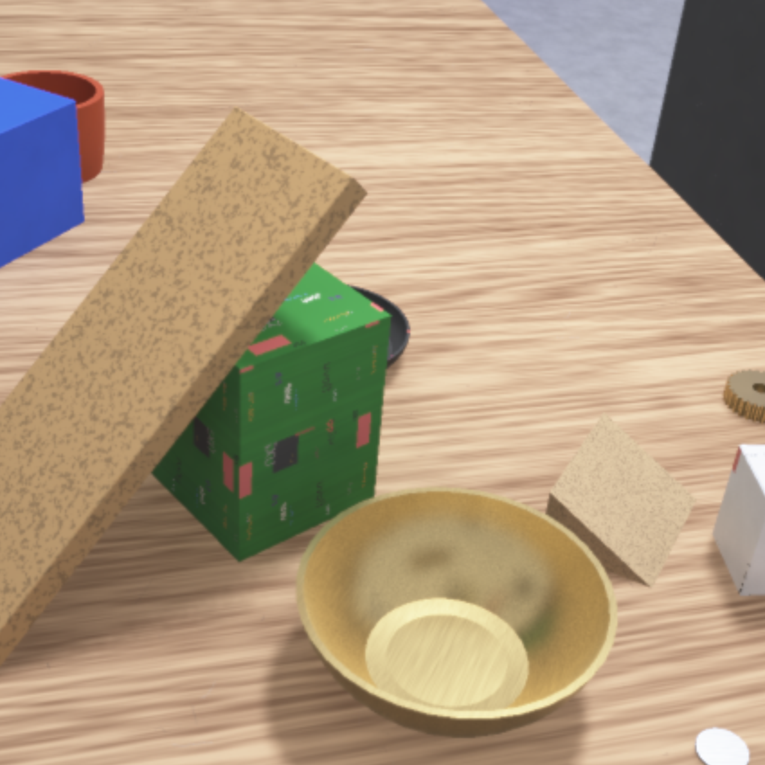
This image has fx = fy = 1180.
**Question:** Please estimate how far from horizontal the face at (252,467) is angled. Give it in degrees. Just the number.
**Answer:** 90

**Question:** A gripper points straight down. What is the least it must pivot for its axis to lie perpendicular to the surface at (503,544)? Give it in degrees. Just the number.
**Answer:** 60

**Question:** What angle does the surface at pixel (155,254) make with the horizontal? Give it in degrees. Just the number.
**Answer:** 44

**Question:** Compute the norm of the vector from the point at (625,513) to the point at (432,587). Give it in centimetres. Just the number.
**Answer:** 10.4

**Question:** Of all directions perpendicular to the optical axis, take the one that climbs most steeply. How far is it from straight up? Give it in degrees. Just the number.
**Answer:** 34

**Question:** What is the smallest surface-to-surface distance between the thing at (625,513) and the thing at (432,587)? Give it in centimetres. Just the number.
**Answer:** 3.0

